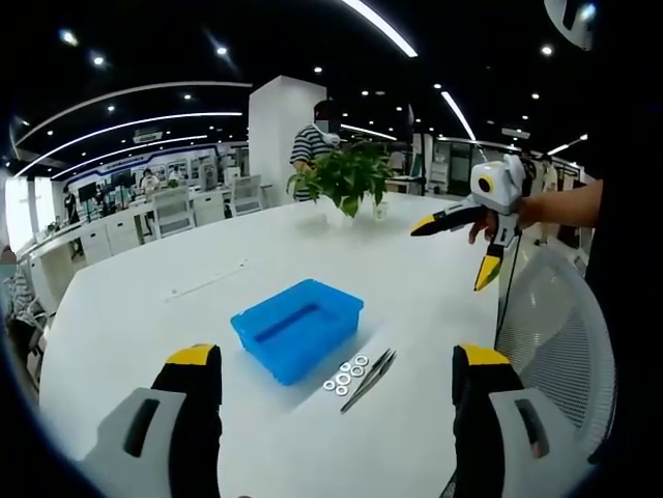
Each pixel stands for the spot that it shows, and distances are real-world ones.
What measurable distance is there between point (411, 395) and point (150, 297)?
569 millimetres

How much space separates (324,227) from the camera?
0.878 metres

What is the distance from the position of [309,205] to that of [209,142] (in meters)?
5.442

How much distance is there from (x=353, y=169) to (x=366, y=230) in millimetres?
241

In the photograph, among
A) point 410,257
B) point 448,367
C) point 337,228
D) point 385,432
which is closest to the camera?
point 385,432

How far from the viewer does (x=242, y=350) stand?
28.6 centimetres

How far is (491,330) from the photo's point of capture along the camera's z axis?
0.300 metres

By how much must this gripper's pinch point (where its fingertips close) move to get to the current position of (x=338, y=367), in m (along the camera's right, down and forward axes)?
(0.000, 0.101, 0.151)

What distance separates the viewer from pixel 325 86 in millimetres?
3299

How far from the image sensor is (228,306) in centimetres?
38.4

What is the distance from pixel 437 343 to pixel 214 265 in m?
0.573

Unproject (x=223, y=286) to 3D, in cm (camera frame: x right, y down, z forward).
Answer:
(-25.8, 8.4, 44.9)

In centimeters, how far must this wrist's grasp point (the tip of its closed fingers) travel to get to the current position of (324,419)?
15.2

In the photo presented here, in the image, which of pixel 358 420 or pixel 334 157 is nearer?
pixel 358 420

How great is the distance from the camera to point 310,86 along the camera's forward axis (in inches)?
118.70

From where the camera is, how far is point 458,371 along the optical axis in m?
0.082

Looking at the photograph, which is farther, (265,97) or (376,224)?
(265,97)

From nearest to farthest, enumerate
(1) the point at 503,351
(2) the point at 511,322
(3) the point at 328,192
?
(1) the point at 503,351 < (2) the point at 511,322 < (3) the point at 328,192

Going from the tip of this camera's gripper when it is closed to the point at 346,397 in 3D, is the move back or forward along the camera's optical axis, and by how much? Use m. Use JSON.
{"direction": "forward", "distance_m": 0.105}

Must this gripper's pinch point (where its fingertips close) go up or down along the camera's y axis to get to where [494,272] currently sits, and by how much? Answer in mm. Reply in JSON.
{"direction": "up", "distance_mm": 25}

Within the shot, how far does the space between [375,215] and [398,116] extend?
4927mm

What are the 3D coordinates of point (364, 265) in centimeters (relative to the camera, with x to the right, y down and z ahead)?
(7.2, 3.8, 55.9)

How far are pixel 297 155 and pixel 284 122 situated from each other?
6.415 feet

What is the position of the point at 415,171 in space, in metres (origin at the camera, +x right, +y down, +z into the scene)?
(0.776, -0.760, 1.931)

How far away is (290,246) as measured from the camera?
688 mm

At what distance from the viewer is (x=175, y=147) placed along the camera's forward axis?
427.4cm
